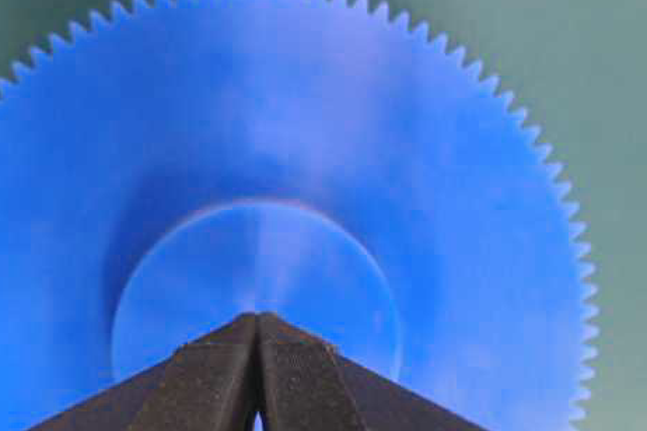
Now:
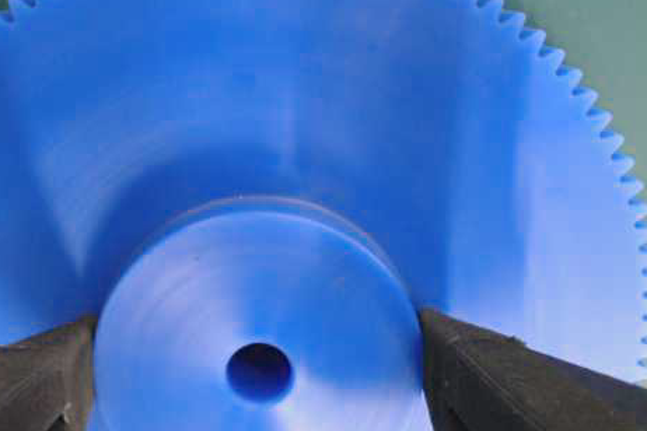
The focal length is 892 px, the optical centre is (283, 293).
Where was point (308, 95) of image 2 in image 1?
[308, 116]
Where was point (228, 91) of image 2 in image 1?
[243, 109]
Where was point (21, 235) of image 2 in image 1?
[57, 222]
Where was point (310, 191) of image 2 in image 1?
[306, 195]
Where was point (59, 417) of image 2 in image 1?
on the gripper
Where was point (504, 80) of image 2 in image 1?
[466, 113]
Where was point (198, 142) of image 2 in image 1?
[215, 149]
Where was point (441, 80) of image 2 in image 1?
[416, 110]
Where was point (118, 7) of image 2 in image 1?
[158, 36]
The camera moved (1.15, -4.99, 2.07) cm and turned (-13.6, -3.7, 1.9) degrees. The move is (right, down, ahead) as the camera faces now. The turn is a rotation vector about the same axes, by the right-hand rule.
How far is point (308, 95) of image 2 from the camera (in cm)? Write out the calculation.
Match in image 1: (308, 116)
Lens distortion: small
With the camera's turn undone = (308, 116) rotated by (13.6, 3.7, -1.9) degrees = (360, -123)
Disparity in y = -123 − 95 = -218 px
Pixels from centre = -123 − 293 = -416 px
Depth = (focal length × move down − pixels from centre × move ahead) / disparity = (892 × (-4.99) − (-416) × 2.07) / (-218) = (-4451.08 − (-861.12)) / (-218) = -3589.96 / (-218) = 16.5 cm
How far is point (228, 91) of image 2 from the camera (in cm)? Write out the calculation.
Match in image 1: (243, 109)
Lens distortion: small
With the camera's turn undone = (243, 109) rotated by (13.6, 3.7, -1.9) degrees = (290, -127)
Disparity in y = -127 − 91 = -218 px
Pixels from centre = -127 − 293 = -420 px
Depth = (focal length × move down − pixels from centre × move ahead) / disparity = (892 × (-4.99) − (-420) × 2.07) / (-218) = (-4451.08 − (-869.4)) / (-218) = -3581.68 / (-218) = 16.4 cm
